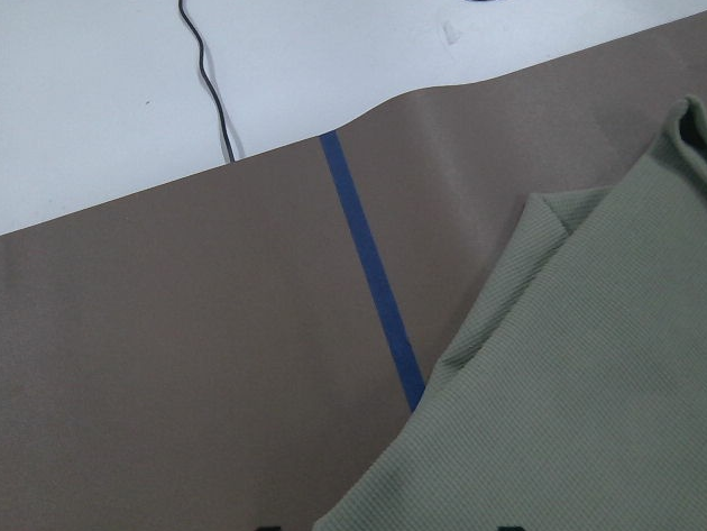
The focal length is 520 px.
### Pixel (293, 257) or pixel (505, 424): which one is farther away from the camera?
pixel (293, 257)

### Please estimate how far pixel (293, 257) lies from pixel (551, 276). Use inches.
approximately 5 inches

### Quick sanity check: pixel (200, 193) more than 20 inches out from the camera? Answer yes or no.
no

### How far from the camera would you say pixel (551, 276) is in inches?
approximately 10 inches

### Given pixel (92, 409) and pixel (81, 129), return the one farther from the camera.
pixel (81, 129)

### What's the as-the-crow-flies distance from pixel (515, 287) to pixel (81, 129) in inches?
approximately 13 inches

### depth of pixel (515, 287)
Use inches.
approximately 10 inches

### Taking depth into account, what's the distance between pixel (92, 409) and pixel (200, 193) in inches?
approximately 5 inches

